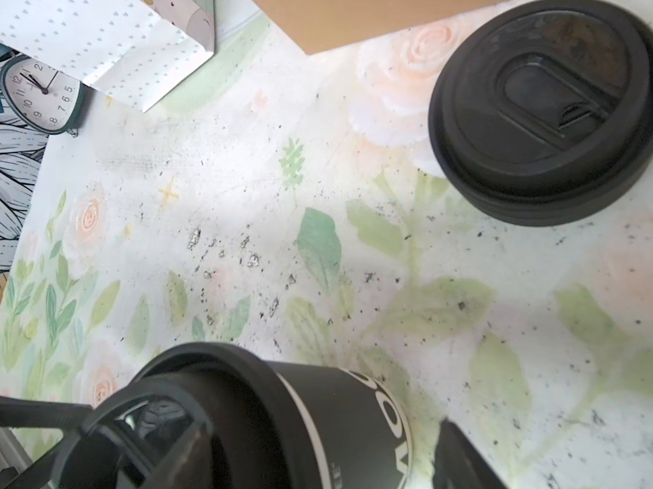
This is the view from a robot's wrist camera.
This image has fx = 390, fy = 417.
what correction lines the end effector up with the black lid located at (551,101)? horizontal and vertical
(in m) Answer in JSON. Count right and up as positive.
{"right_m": 0.088, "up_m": 0.058}
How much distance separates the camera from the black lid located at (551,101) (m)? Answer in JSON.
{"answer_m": 0.152}
